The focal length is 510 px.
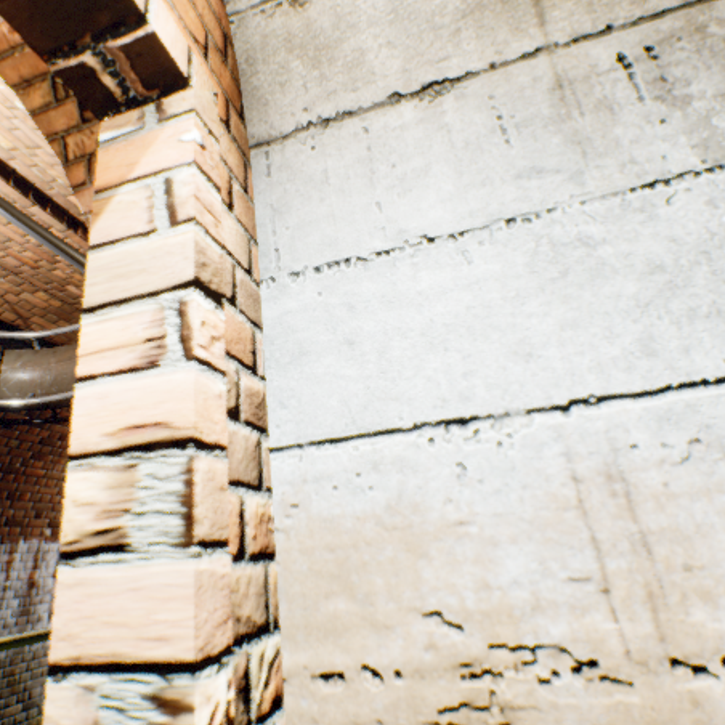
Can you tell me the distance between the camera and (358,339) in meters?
0.91

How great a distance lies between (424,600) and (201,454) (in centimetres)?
40

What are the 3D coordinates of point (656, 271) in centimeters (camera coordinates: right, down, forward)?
(45, -14, 84)

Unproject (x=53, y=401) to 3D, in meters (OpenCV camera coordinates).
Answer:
(-2.22, 0.28, 3.48)

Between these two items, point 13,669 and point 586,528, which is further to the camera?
point 13,669

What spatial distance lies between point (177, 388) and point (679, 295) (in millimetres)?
741

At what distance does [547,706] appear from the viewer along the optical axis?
2.32 feet

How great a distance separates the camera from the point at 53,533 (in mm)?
6038

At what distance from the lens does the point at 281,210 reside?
1.03m

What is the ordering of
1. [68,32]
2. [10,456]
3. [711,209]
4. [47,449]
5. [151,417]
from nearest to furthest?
[151,417]
[68,32]
[711,209]
[10,456]
[47,449]

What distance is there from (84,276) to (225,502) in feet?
13.6

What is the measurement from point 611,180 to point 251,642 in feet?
2.99

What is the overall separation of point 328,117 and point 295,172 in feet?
0.45

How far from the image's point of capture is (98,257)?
706 mm

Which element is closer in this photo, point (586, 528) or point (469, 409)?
point (586, 528)

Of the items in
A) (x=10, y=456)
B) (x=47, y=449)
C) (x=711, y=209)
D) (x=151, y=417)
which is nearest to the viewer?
(x=151, y=417)

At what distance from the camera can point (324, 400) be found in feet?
2.93

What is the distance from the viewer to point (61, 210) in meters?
3.40

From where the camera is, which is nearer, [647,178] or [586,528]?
[586,528]

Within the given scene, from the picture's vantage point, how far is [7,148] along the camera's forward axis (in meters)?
2.79

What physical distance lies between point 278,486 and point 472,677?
380mm

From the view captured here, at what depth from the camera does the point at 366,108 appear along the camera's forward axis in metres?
1.05

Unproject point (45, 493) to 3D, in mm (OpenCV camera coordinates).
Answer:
(-3822, 1563, 5889)
